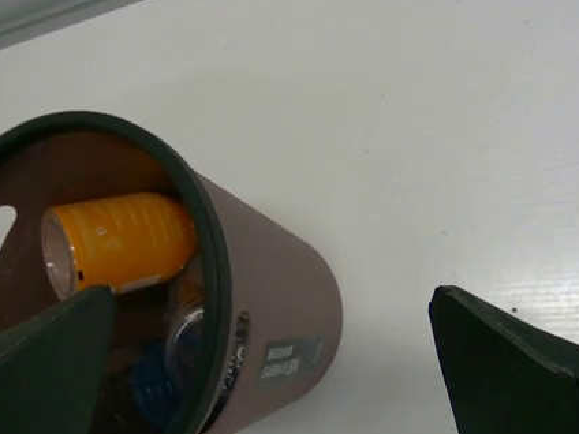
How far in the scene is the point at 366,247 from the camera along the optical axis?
450mm

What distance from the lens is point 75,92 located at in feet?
2.007

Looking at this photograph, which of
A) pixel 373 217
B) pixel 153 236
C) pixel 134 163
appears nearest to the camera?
pixel 134 163

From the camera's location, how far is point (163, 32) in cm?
58.0

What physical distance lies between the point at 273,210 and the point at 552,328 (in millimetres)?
243

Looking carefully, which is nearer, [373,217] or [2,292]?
[2,292]

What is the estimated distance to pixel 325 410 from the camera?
43.7cm

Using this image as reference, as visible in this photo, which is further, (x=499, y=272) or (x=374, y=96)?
(x=374, y=96)

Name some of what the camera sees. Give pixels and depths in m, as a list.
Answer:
- orange bottle (120, 242): 0.323 m
- bin (305, 311): 0.345 m

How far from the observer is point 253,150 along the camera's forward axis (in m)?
0.509

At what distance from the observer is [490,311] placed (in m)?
0.120

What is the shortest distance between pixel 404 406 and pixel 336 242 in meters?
0.142

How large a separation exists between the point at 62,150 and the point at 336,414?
29.1 cm

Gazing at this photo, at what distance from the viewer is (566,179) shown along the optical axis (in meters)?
0.403

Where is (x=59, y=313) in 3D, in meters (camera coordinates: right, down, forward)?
(-0.051, 0.021, 0.118)

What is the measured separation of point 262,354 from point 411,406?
190mm

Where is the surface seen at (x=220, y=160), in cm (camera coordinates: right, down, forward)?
(-6.7, -5.5, 52.1)

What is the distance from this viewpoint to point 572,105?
0.412 m
